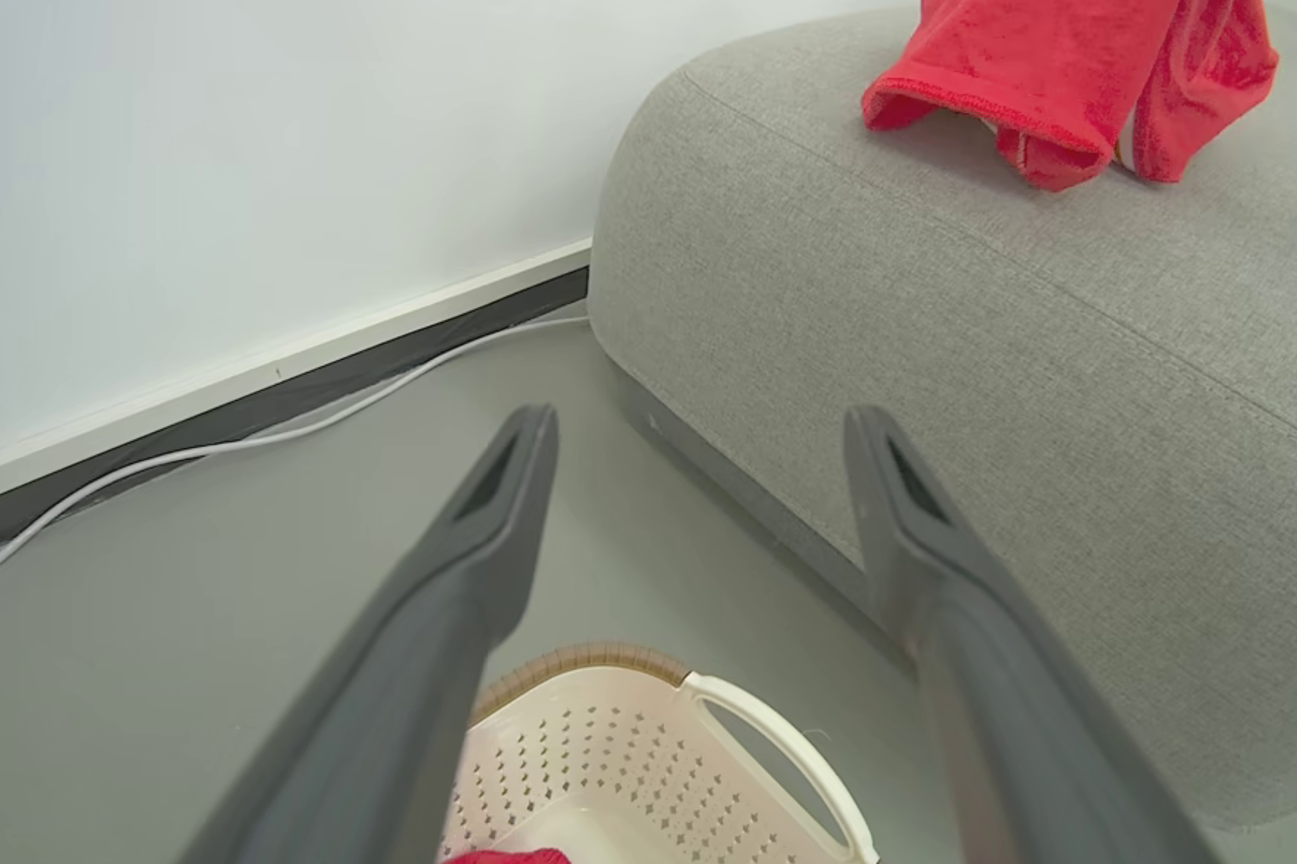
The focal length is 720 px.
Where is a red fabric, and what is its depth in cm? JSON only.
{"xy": [1090, 24], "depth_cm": 31.4}
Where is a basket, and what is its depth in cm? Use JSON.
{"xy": [607, 776], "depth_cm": 38.2}
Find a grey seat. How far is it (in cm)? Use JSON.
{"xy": [1214, 372], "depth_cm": 29.5}
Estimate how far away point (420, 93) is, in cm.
48.4
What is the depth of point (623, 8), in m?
0.563
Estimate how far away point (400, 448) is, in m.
0.554
